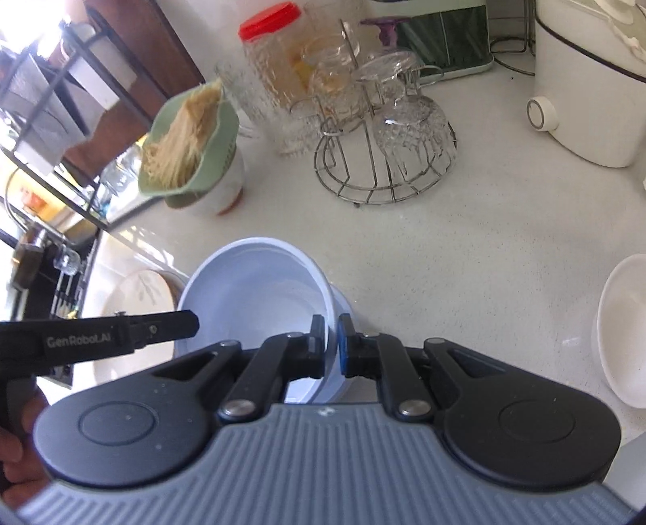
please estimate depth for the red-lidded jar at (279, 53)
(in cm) Estimated at 31.0 cm.
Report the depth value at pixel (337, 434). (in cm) Estimated at 4.8 cm.
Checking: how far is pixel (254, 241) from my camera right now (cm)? Roughly 16.8 cm.
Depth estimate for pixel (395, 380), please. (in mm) About 67 mm from the camera.
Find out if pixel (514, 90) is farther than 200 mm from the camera yes
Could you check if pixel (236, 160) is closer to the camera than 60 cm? yes
